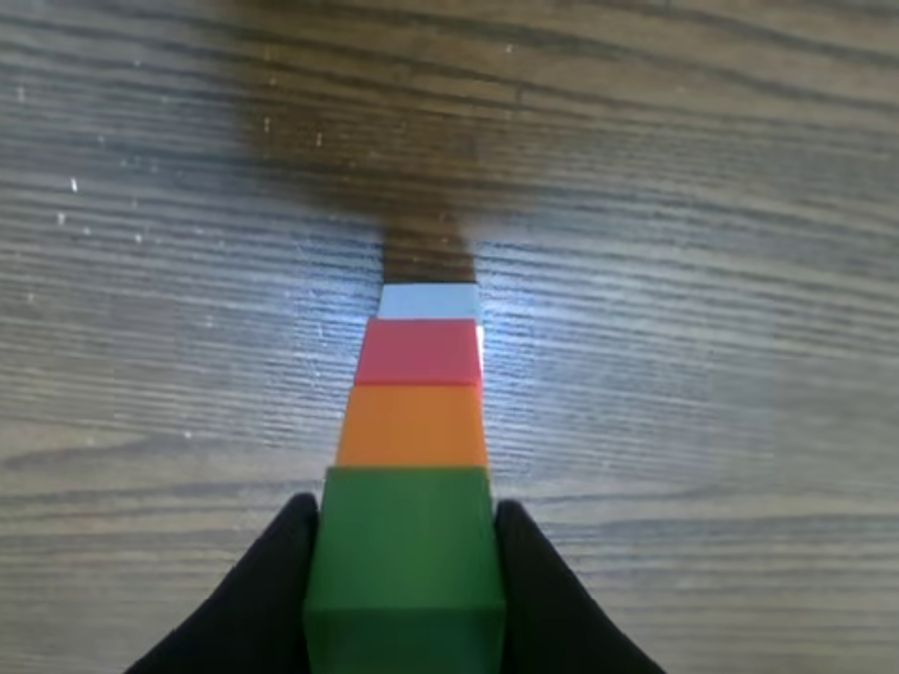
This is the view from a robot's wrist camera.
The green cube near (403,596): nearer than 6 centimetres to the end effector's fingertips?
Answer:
yes
